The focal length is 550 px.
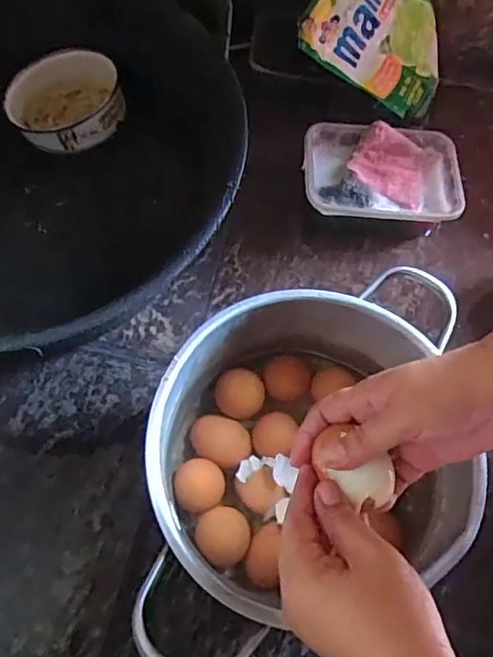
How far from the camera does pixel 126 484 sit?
50.0cm

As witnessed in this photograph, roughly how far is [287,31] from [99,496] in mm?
598

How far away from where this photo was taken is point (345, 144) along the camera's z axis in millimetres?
627

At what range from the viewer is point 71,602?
46.1 cm

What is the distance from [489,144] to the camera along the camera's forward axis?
71.1cm

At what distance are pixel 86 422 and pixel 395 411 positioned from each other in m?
0.315

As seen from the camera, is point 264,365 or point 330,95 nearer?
point 264,365

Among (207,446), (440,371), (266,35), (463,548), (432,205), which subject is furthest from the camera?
(266,35)

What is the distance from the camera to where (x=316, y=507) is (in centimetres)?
32.3

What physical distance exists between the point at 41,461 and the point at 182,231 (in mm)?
293

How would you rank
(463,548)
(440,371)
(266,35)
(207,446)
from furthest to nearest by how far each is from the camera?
(266,35)
(207,446)
(463,548)
(440,371)

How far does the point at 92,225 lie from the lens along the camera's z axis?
0.620m

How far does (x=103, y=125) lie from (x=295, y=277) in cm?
25.6

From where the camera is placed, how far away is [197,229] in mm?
644

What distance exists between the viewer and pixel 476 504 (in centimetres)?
37.3

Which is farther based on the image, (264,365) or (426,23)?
(426,23)

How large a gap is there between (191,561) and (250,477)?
0.127 meters

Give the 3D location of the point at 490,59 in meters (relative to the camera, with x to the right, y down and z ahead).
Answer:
(0.319, -0.352, 0.708)

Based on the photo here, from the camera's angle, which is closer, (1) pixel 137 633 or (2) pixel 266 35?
(1) pixel 137 633

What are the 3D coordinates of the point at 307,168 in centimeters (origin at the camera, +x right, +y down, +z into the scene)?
(6.7, -17.7, 60.4)

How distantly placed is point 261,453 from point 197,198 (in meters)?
0.306

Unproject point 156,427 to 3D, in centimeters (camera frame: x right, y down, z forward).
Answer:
(-6.3, 6.9, 38.7)

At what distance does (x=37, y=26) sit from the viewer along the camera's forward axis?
59.8cm
